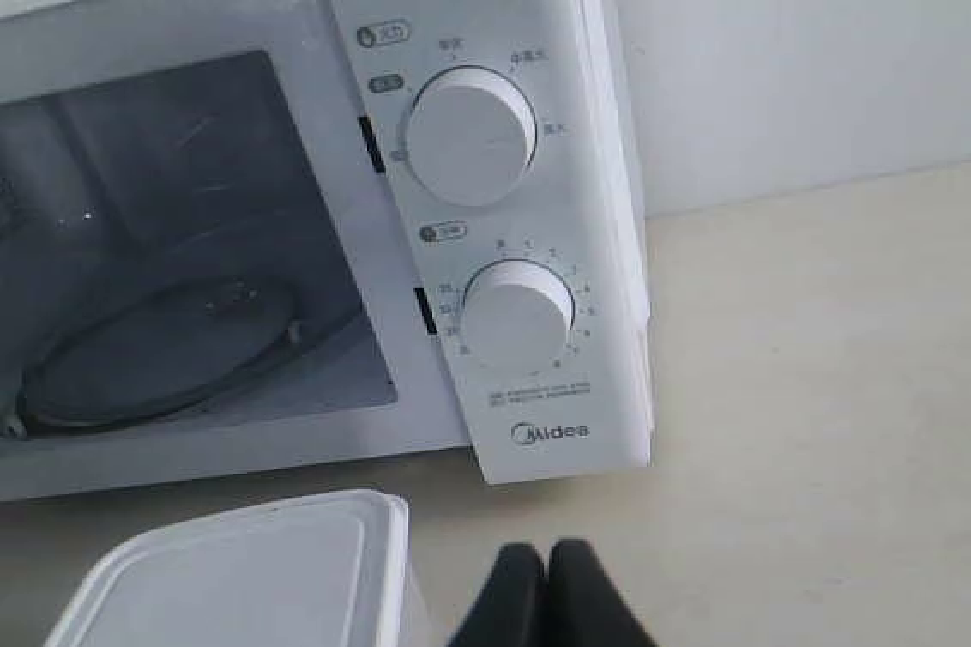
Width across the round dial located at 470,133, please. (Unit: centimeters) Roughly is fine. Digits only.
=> 4
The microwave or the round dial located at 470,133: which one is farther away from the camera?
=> microwave
